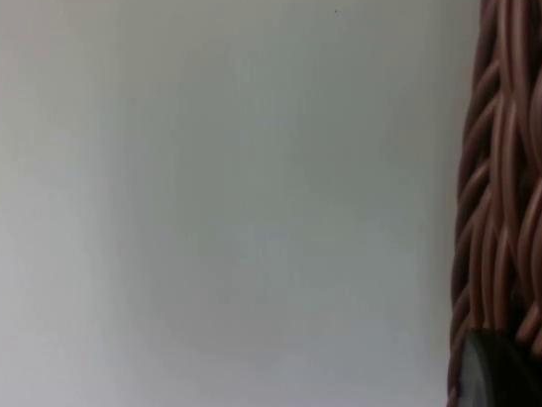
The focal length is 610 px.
the surface at x=88, y=210 distance to camera	24.1 cm
real distance the surface at x=310, y=361 to the surface at x=37, y=285	12.2 cm
the surface at x=310, y=361 depth value	27.9 cm
the surface at x=147, y=37 z-depth	23.3 cm
range to the surface at x=126, y=399	26.1 cm
